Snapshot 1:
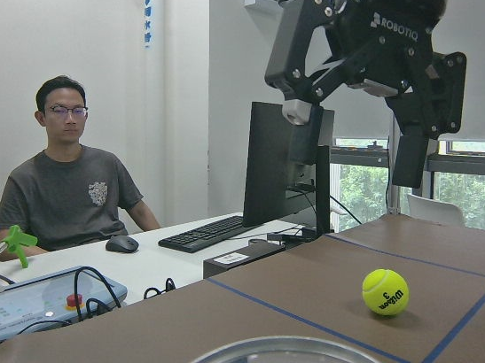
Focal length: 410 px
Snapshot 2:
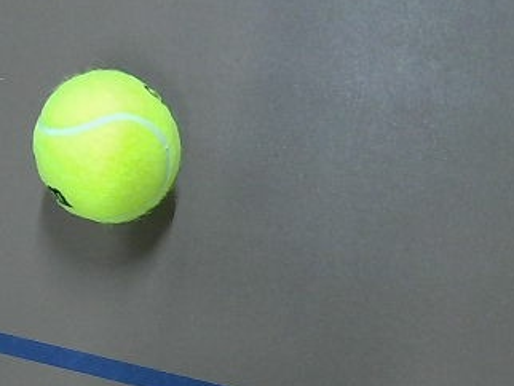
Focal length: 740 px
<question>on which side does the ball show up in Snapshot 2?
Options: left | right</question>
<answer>left</answer>
